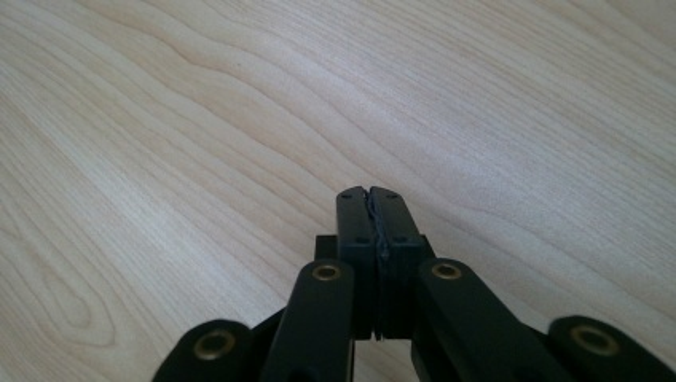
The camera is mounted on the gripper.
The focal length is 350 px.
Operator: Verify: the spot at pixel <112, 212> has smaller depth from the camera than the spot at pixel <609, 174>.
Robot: No
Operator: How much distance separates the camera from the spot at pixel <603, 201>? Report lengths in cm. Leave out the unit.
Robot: 12.5
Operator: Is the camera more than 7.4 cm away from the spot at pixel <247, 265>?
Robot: Yes
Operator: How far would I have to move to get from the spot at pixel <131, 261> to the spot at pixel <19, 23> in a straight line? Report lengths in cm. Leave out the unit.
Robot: 14.6
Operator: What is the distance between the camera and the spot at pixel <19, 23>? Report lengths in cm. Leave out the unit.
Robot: 17.9
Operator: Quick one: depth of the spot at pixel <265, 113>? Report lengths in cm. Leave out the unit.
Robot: 14.9
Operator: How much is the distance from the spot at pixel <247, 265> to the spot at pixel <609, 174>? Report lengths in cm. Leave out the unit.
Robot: 14.1
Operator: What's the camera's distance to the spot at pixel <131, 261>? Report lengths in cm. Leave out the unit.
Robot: 14.1
